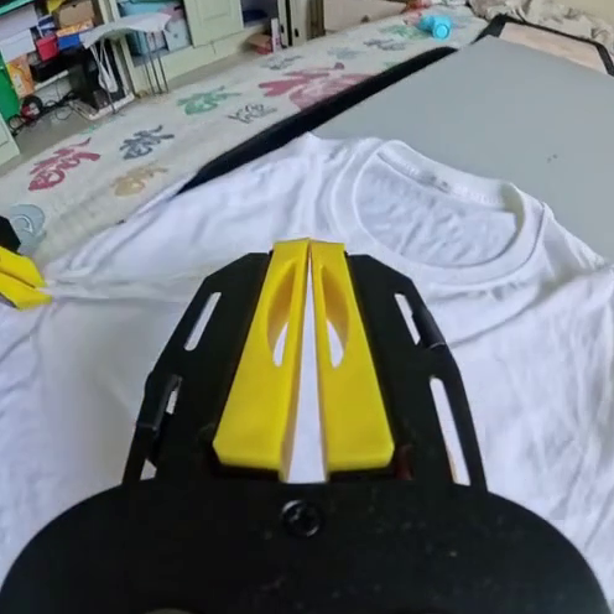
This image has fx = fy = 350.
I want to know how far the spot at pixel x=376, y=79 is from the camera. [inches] 27.1 inches
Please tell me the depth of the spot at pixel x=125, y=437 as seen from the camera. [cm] 26.3 centimetres
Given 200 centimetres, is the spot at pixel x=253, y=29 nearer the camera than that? No
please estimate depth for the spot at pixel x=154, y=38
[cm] 231.6 centimetres
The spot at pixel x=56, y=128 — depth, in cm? 225.7 centimetres
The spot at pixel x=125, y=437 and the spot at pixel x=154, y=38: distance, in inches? 135.2 inches
